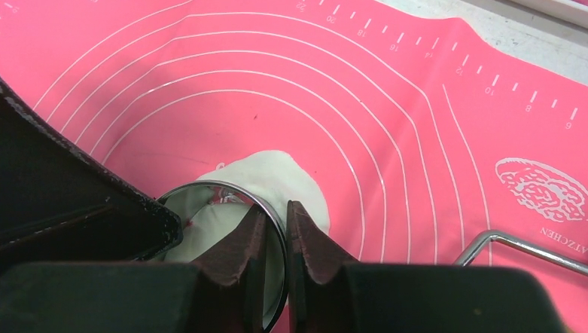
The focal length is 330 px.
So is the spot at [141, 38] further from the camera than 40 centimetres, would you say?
nope

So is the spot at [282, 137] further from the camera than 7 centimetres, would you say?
yep

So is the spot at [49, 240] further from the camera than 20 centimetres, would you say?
nope

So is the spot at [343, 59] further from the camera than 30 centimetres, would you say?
nope

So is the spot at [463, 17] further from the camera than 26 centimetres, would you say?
nope

